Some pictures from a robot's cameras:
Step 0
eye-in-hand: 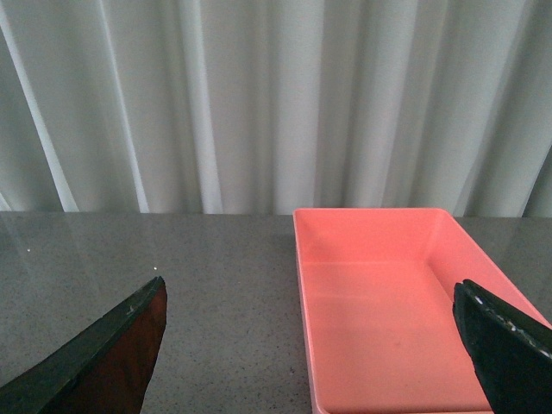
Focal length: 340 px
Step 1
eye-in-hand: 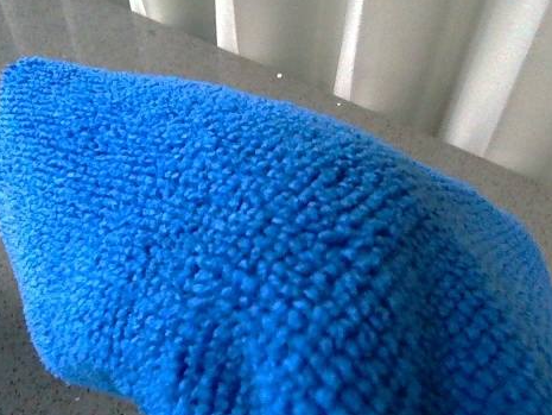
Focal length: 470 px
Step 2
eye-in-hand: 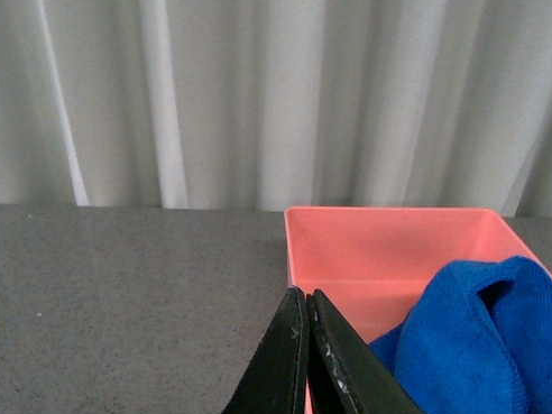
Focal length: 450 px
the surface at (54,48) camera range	55.5cm.
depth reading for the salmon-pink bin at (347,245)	53.6cm.
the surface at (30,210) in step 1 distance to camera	9.4cm.
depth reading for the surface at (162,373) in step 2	42.9cm.
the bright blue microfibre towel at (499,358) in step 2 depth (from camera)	30.7cm.
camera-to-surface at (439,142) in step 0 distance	66.6cm.
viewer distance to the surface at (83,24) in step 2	56.3cm.
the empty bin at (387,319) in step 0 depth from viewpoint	47.3cm.
